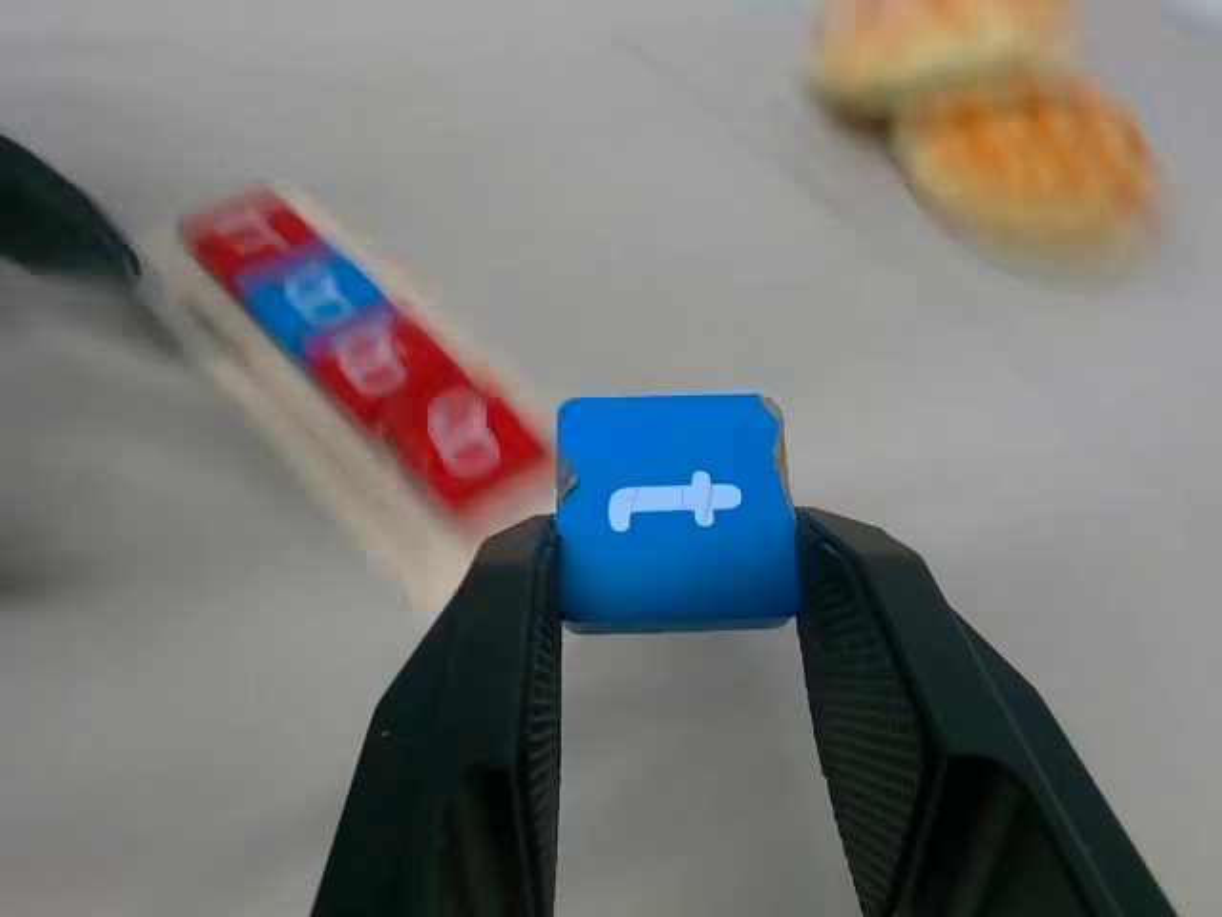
Question: Let me know the depth of the blue block at column 673, row 511.
Answer: 3.7 inches

Question: I need the width of the blue block at column 673, row 511.
Answer: 1.2 inches

